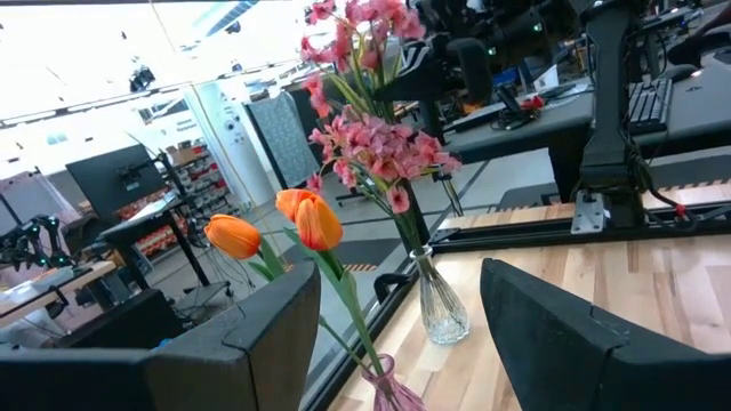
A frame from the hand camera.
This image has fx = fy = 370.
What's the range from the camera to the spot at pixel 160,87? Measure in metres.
About 5.07 metres from the camera.
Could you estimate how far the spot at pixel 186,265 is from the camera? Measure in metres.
Close to 4.36 metres.
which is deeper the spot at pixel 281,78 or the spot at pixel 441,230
The spot at pixel 281,78 is further.
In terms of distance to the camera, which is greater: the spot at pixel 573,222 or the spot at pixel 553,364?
The spot at pixel 573,222 is more distant.
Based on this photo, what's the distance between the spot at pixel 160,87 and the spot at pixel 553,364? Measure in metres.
Looks like 6.03 metres.
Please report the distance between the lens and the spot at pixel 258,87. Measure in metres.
5.65 metres.
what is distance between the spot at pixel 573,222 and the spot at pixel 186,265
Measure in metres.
Best guess: 4.51 metres.
